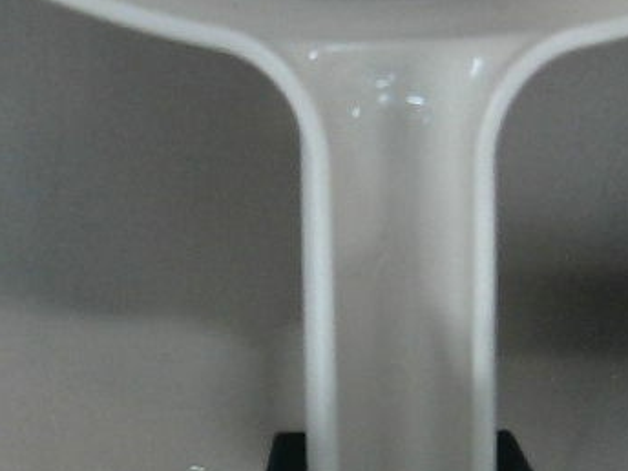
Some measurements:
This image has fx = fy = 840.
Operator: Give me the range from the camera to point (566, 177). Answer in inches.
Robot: ~8.2 in
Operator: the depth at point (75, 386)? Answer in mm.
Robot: ~212 mm
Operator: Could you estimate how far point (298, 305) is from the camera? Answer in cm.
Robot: ~20.9 cm
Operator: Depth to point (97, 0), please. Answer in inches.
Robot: ~5.8 in
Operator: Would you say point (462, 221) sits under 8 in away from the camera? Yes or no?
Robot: yes
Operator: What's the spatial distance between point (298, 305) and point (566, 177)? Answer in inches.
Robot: ~2.9 in
